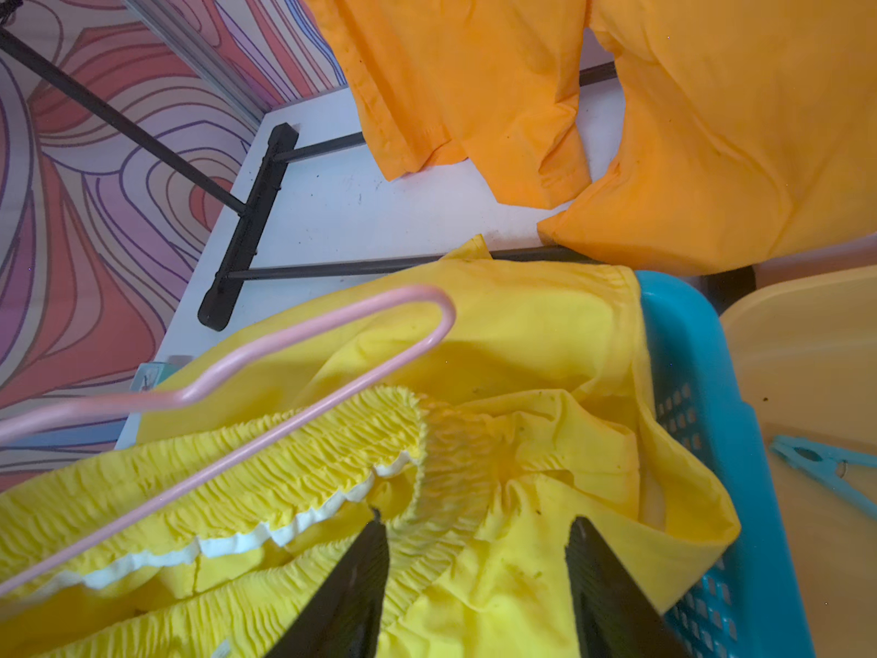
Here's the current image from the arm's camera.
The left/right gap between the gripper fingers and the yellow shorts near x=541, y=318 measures 2.8 centimeters to the right.
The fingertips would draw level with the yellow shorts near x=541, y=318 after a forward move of 10.0 centimeters.
